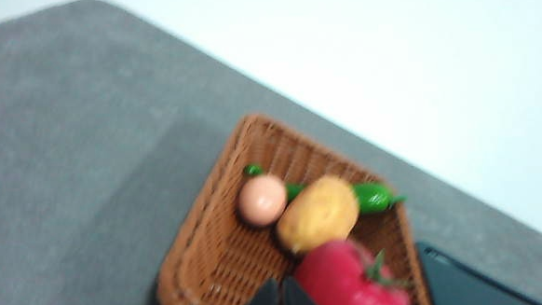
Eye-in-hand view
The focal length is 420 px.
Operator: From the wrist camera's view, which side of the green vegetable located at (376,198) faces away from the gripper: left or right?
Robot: right
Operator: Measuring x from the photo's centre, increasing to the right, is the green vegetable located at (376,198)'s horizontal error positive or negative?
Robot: positive
